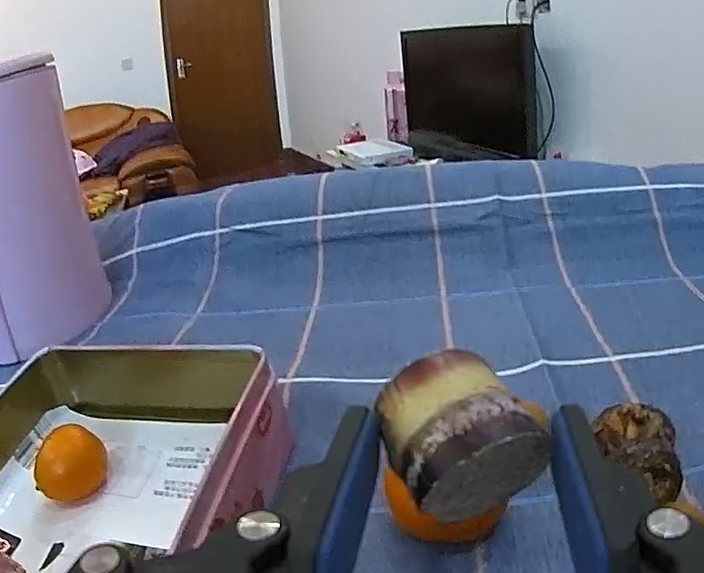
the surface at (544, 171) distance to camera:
16.4 inches.
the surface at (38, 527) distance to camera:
8.3 inches.
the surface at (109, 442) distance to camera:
10.5 inches.
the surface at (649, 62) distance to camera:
47.3 inches.
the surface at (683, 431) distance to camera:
8.4 inches.
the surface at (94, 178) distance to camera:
120.6 inches.
